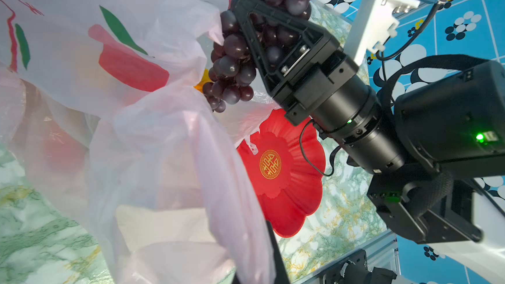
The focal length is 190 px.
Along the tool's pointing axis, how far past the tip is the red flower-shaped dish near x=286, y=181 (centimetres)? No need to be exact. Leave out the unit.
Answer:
29
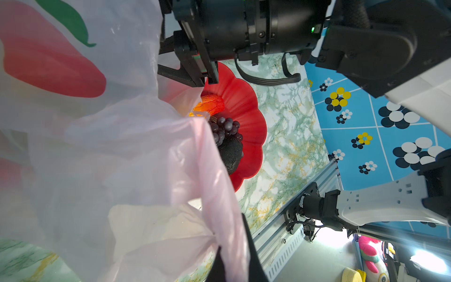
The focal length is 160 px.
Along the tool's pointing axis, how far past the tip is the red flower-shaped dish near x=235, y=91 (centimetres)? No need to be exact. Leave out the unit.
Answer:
31
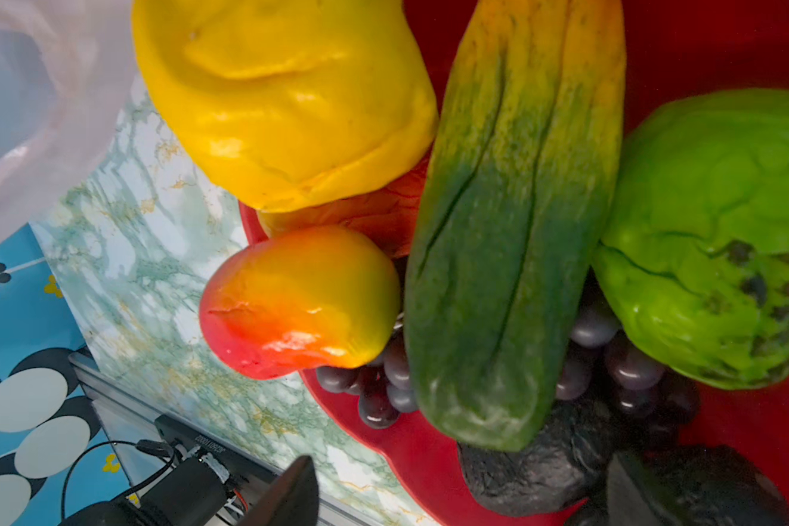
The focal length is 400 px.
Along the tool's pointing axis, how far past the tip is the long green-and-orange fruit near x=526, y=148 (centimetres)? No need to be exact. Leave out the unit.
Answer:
3
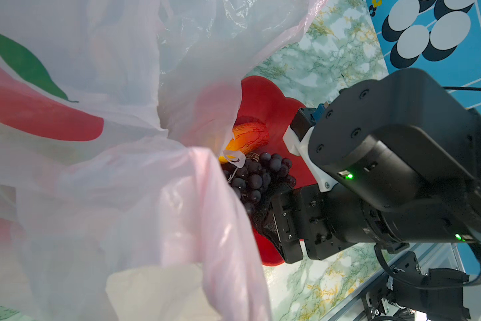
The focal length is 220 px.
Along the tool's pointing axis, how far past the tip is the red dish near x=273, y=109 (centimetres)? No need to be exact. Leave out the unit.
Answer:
31
